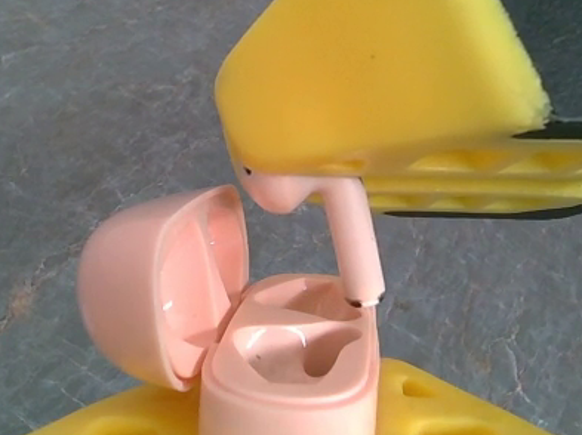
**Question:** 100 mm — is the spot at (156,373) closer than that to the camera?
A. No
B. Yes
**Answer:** B. Yes

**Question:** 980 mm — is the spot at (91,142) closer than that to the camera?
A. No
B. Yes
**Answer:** B. Yes

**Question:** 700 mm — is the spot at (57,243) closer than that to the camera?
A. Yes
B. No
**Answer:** A. Yes

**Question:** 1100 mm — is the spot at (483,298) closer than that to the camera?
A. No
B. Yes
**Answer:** B. Yes

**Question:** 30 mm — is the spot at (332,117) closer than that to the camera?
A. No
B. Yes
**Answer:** A. No

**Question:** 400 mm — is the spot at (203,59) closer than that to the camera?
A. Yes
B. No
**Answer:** B. No

